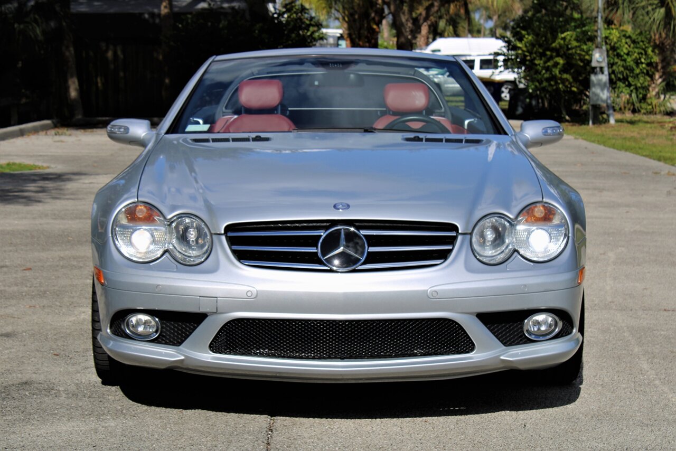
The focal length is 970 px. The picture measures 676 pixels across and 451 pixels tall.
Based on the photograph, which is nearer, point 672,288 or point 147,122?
point 147,122

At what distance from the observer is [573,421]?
148 inches

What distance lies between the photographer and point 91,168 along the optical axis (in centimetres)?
1304

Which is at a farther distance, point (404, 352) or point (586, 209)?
point (586, 209)

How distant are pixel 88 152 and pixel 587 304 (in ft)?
36.7

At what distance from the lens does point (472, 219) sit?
353 centimetres

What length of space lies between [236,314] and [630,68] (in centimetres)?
2323

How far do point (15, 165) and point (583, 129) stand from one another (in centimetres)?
1312

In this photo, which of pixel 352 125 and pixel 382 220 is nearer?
pixel 382 220

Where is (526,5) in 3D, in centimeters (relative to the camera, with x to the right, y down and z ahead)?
(1264, -1472, 6475)

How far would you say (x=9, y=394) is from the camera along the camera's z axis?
396cm

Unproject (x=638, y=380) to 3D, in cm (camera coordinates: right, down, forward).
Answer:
(133, 68, 427)

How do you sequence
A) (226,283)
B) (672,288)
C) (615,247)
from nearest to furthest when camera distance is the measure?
(226,283) → (672,288) → (615,247)

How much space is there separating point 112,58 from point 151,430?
22140 mm

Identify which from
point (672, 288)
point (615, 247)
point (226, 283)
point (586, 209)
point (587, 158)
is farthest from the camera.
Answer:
point (587, 158)

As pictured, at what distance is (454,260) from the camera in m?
3.47

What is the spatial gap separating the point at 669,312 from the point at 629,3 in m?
21.2

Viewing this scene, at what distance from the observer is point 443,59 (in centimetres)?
552

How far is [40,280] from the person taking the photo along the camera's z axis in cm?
611

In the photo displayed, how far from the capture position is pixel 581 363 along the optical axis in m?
4.12

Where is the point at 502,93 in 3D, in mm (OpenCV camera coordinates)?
(6112, -4915, 35938)

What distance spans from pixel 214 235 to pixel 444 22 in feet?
230

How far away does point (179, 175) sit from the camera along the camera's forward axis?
3.85m
